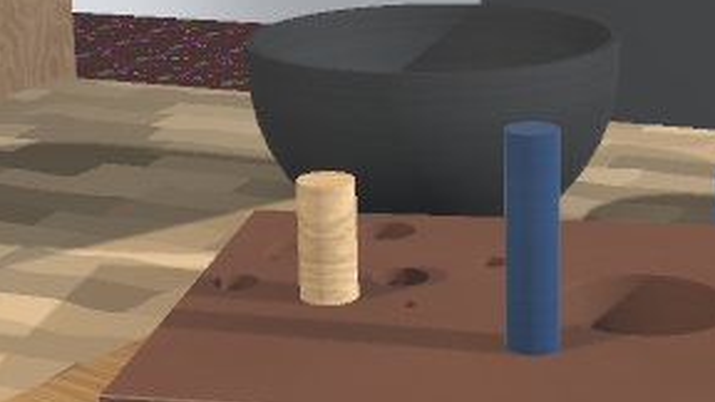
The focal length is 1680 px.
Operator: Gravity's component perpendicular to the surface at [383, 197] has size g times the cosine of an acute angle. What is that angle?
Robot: 58 degrees.
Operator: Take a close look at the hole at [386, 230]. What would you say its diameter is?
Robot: 18 mm.
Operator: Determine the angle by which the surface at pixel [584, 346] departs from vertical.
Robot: 90 degrees.
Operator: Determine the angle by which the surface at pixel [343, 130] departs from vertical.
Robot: 10 degrees.
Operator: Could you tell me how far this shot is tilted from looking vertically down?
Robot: 74 degrees.
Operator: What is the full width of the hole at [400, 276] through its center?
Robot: 16 mm.
